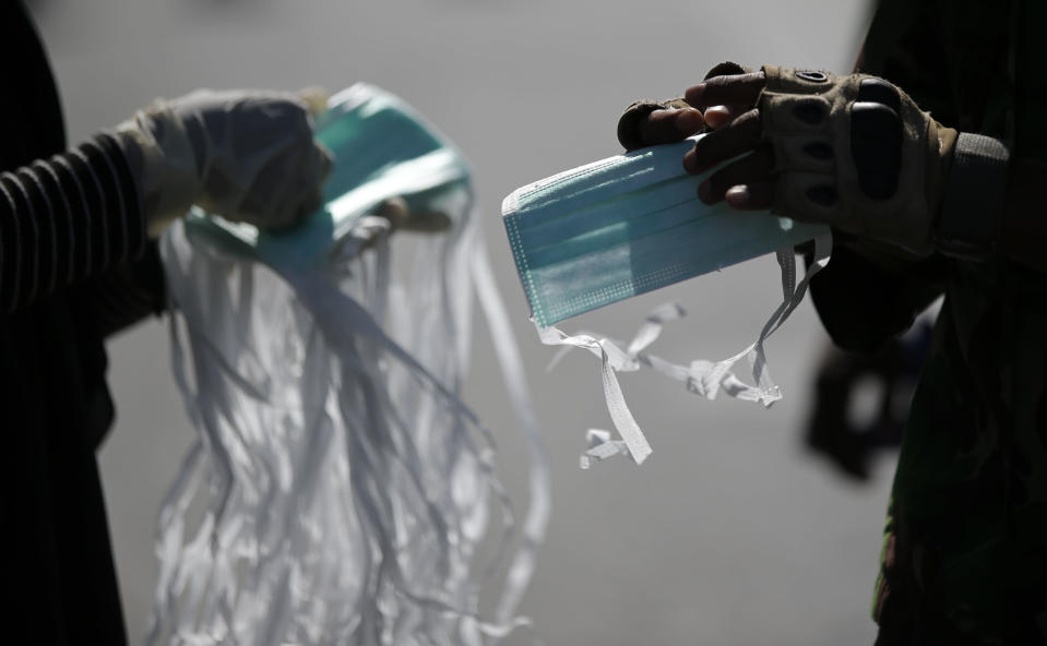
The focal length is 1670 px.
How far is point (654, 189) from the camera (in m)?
0.989
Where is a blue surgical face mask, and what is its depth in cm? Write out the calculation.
Pixel: (640, 256)
Endpoints: (512, 194), (777, 387)
Span in pixels = sqrt((777 - 512)^2 + (387 - 194)^2) = 328 px
Physical span: about 19.7 cm
Distance = focal length * physical span / span in pixels = 1670 * 19.7 / 328 = 100.3 cm
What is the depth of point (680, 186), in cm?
98.5
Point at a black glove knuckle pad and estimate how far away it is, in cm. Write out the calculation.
Pixel: (877, 138)
Endpoints: (875, 79), (879, 199)
Span in pixels = sqrt((879 - 875)^2 + (199 - 79)^2) = 120 px
Physical span: about 6.5 cm
Distance = focal length * physical span / span in pixels = 1670 * 6.5 / 120 = 90.5 cm
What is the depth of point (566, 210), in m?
0.996
